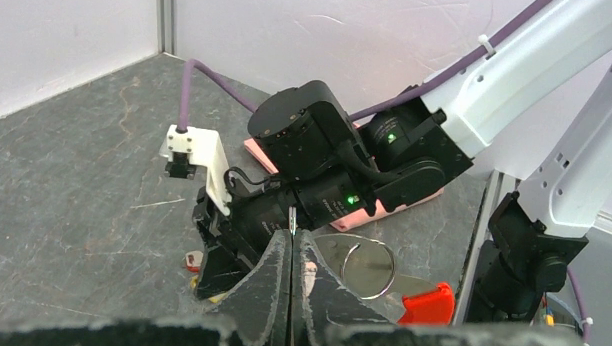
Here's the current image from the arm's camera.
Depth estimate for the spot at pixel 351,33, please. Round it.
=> It's roughly 77 cm from the lens.
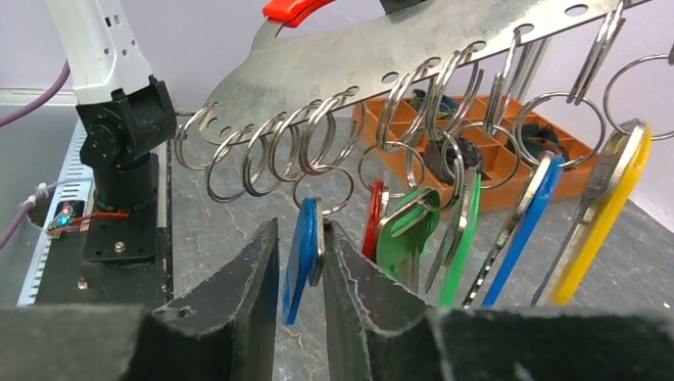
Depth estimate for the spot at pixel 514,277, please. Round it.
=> It's roughly 53 cm from the lens.
